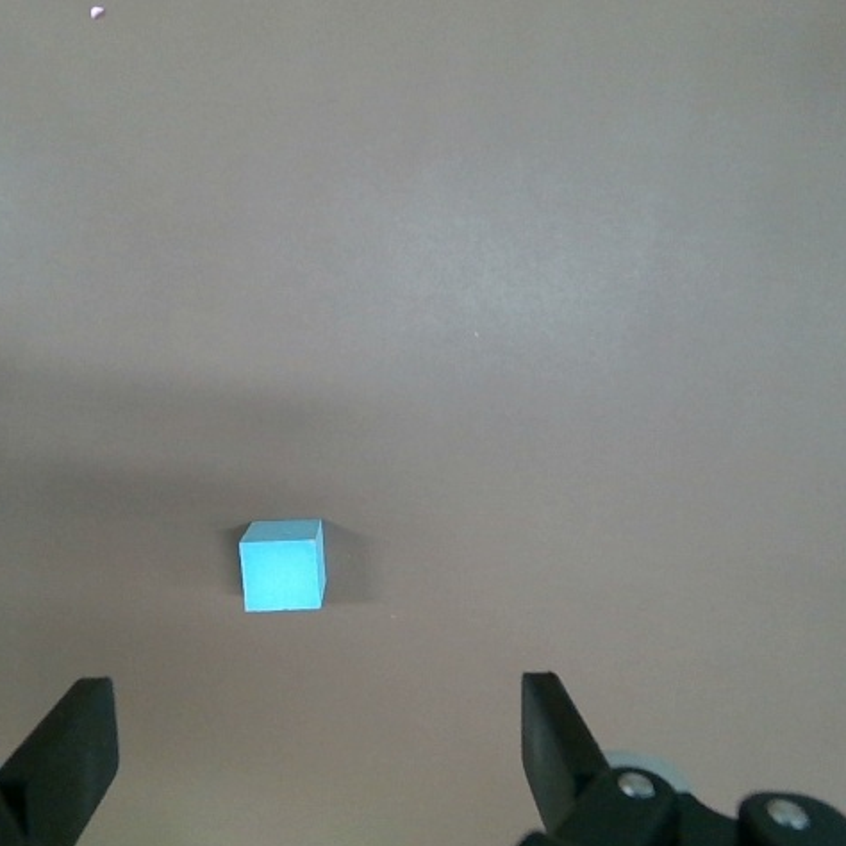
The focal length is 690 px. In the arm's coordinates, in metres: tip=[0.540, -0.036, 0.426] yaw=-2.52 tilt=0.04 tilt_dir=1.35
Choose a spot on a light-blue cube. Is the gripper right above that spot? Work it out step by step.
Light-blue cube: pixel (281, 552)
Going straight down, the gripper lands at: (365, 428)
Offset right in the picture ≈ -0.065 m
Offset up in the picture ≈ -0.090 m
Picture right, in the arm's axes = (cos(yaw), sin(yaw)) = (cos(-2.52), sin(-2.52)) = (-0.813, -0.582)
Picture up, in the arm's axes = (-sin(yaw), cos(yaw)) = (0.582, -0.813)
Move = offset right * picture right + offset up * picture up = -0.065 * (-0.813, -0.582) + (-0.090) * (0.582, -0.813) = (0.000, 0.111) m
New position = tip + move = (0.540, -0.036) + (0.000, 0.111) = (0.540, 0.075) m
Length of the move = sqrt(0.000^2 + 0.111^2) = 0.111 m
Lined up (within 0.02 m)? 0.111 >= 0.02, so no
